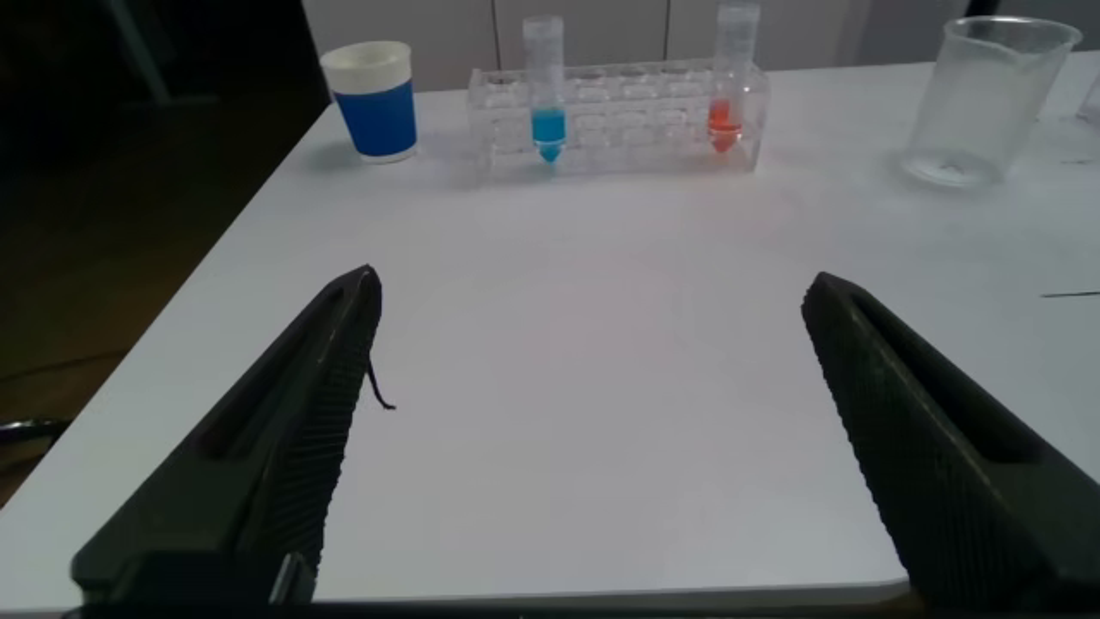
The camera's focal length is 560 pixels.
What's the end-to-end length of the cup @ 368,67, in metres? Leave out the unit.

0.105

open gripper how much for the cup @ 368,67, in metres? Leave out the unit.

0.062

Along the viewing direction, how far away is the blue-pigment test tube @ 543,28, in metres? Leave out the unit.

0.414

